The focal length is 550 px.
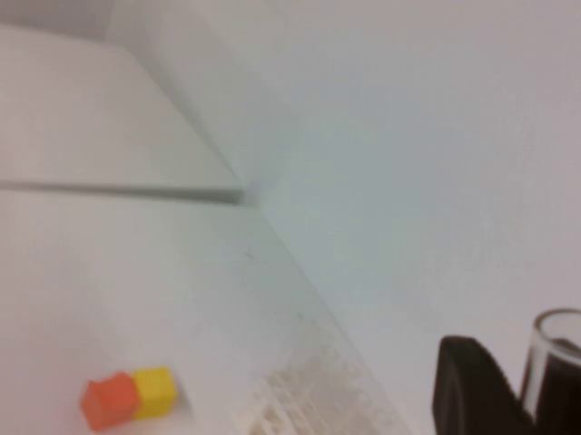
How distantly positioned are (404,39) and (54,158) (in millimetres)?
466

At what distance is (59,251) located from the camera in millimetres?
605

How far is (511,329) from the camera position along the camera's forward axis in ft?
1.72

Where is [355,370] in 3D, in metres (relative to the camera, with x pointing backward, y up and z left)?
(-0.646, -0.173, -0.085)

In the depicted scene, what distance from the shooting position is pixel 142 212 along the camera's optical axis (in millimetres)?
723

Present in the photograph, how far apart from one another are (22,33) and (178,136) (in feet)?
1.21

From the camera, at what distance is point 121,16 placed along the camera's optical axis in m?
1.17

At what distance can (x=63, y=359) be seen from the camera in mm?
499

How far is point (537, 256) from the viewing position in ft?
1.64

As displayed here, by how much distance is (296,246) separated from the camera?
760 millimetres

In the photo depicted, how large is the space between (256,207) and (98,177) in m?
0.23

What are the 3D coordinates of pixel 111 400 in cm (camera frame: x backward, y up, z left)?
(-45.0, -14.4, 14.0)

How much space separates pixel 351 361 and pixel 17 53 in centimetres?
74.7

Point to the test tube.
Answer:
(554, 363)

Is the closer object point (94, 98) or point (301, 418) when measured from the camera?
point (301, 418)

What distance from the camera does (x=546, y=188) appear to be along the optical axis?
0.49 meters

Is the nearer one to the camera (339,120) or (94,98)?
(339,120)

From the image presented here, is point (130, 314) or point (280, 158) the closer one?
point (130, 314)
